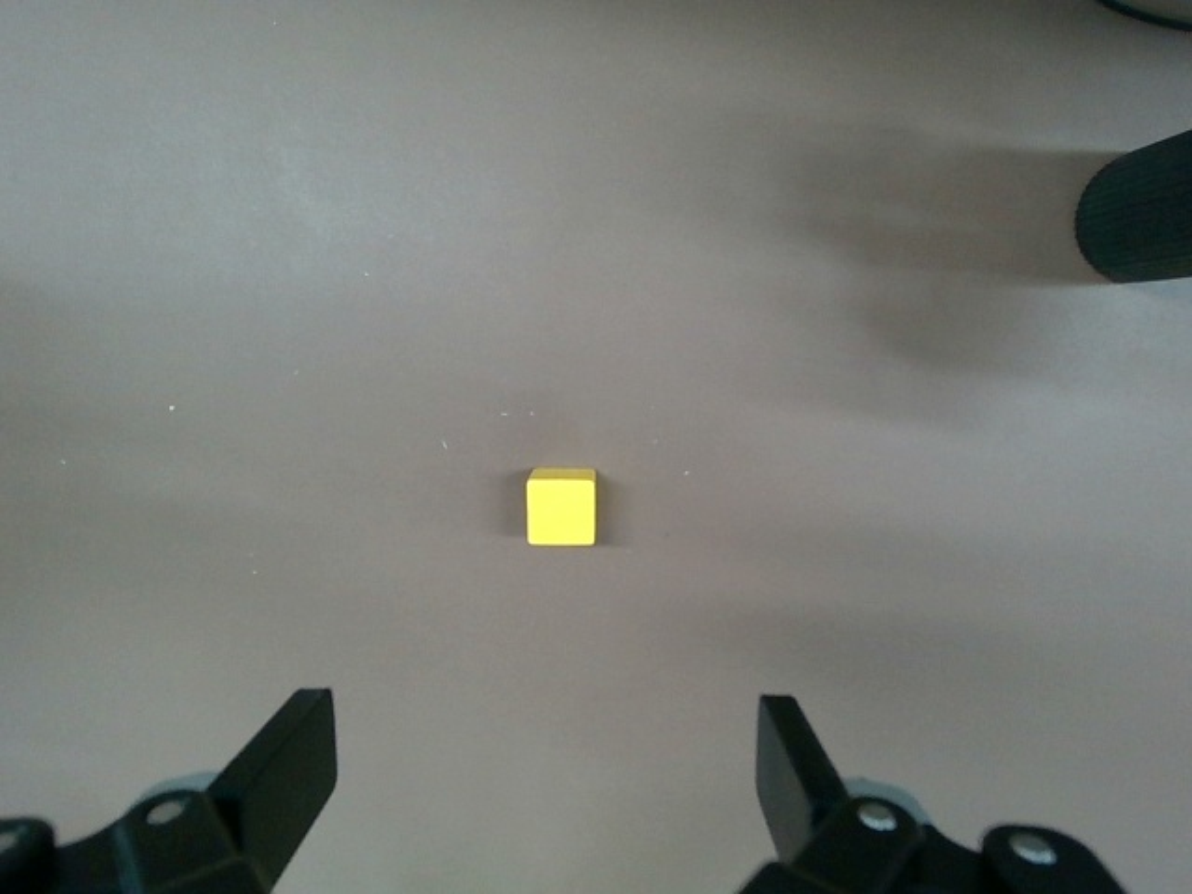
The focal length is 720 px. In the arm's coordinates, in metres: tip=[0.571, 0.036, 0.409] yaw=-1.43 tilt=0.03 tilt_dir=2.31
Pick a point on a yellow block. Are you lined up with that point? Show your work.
Yellow block: at (561, 494)
Where the gripper would land: (593, 457)
Gap right in the picture ≈ -0.022 m
Gap up in the picture ≈ -0.019 m
Picture right, in the arm's axes = (cos(yaw), sin(yaw)) = (cos(-1.43), sin(-1.43)) = (0.140, -0.990)
Picture up, in the arm's axes = (-sin(yaw), cos(yaw)) = (0.990, 0.140)
Move = gap right × picture right + gap up × picture up = -0.022 × (0.140, -0.990) + (-0.019) × (0.990, 0.140) = (-0.022, 0.019) m
Target = tip + move = (0.571, 0.036) + (-0.022, 0.019) = (0.549, 0.055) m
Length of the move = √((-0.022)² + 0.019²) = 0.029 m
Lined up (within 0.02 m)? 0.029 ≥ 0.02, so no
